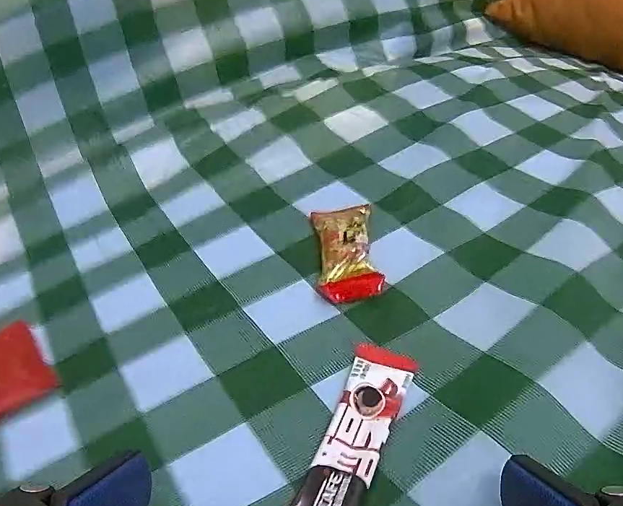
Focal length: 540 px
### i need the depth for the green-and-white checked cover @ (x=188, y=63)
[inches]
approximately 15.8 in

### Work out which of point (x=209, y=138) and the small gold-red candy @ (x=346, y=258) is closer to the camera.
the small gold-red candy @ (x=346, y=258)

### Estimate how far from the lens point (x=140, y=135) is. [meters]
approximately 0.382 m

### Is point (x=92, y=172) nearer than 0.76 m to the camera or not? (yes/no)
yes

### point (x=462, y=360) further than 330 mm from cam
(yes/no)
no

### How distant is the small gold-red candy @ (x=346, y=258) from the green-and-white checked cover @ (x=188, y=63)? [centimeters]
approximately 24.6 cm

